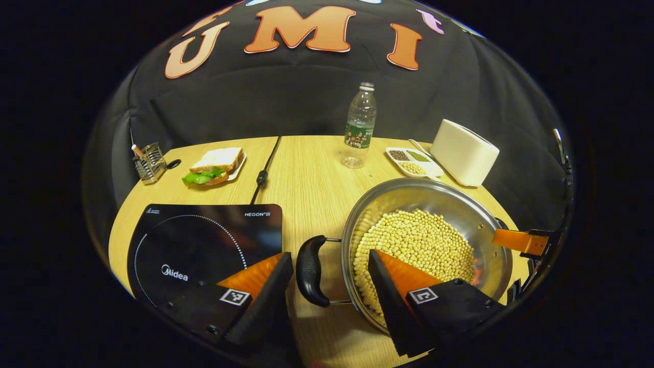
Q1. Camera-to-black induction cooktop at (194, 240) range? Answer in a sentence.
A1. The scene depth at the black induction cooktop at (194, 240) is 14.2 centimeters.

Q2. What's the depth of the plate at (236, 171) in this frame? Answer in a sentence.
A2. From where the picture was taken, the plate at (236, 171) is about 32.7 centimeters away.

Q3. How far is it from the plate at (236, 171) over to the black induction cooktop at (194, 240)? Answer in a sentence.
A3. A straight line from the plate at (236, 171) to the black induction cooktop at (194, 240) would be 21.9 centimeters long.

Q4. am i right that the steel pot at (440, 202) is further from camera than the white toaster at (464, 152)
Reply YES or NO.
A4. NO.

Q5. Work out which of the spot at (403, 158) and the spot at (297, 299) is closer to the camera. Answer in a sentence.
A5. Weighing the spot at (403, 158) against the spot at (297, 299) for camera distance, the nearer is the spot at (297, 299).

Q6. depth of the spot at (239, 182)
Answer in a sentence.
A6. The distance from the camera to the spot at (239, 182) is 31.6 centimeters.

